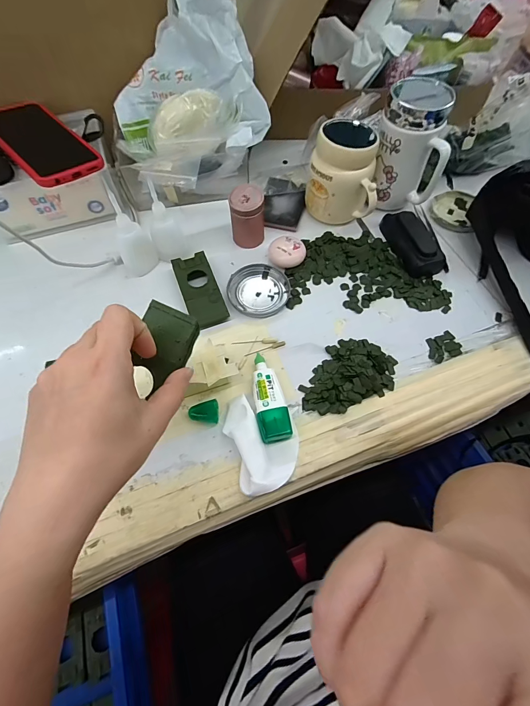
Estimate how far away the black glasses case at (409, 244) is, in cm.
44.4
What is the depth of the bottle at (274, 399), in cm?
35.0
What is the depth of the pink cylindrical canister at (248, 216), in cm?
43.9
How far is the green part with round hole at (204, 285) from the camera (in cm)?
41.5
